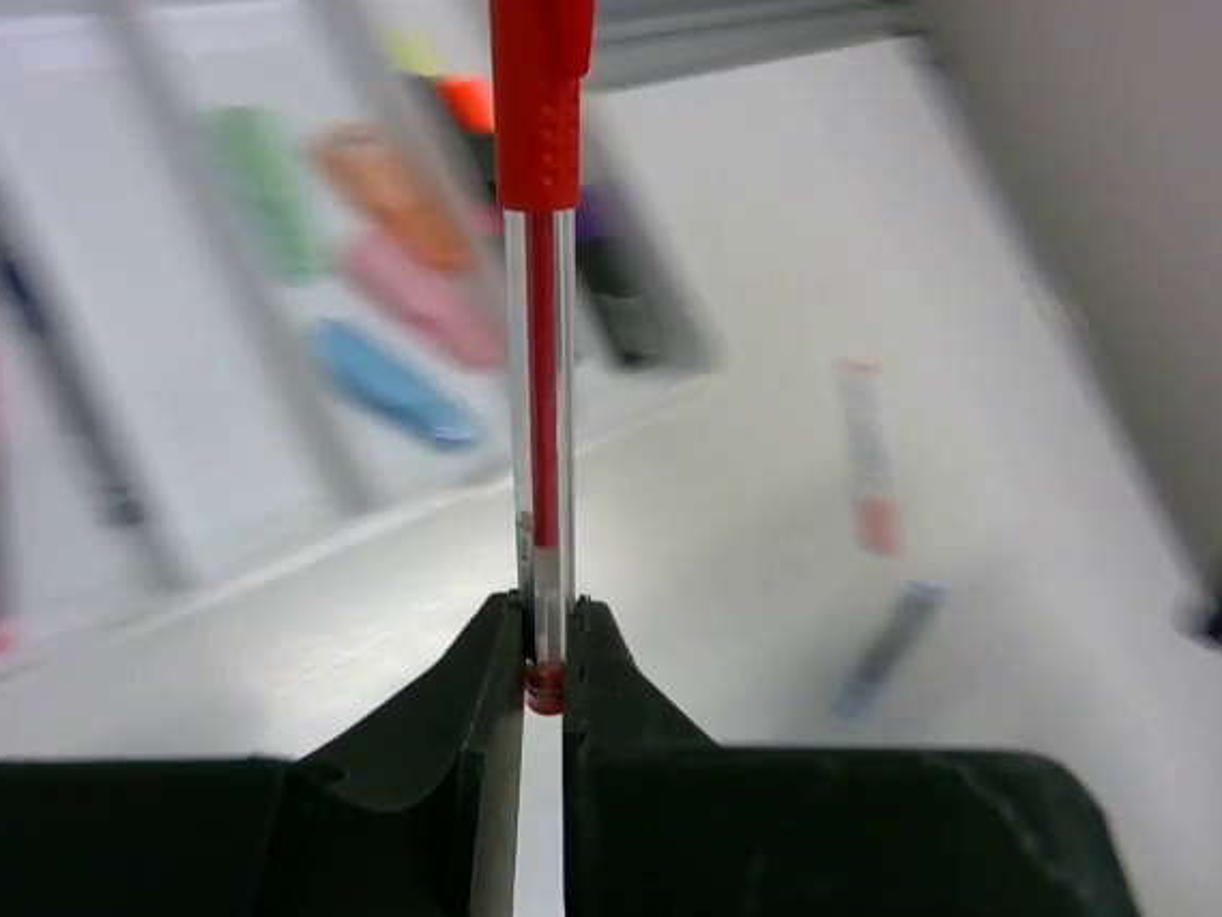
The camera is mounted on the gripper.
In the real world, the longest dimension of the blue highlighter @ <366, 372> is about 8 cm.
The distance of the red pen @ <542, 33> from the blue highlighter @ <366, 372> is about 30 cm.
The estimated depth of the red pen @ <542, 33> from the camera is 9 cm.
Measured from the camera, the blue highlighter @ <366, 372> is 38 cm away.
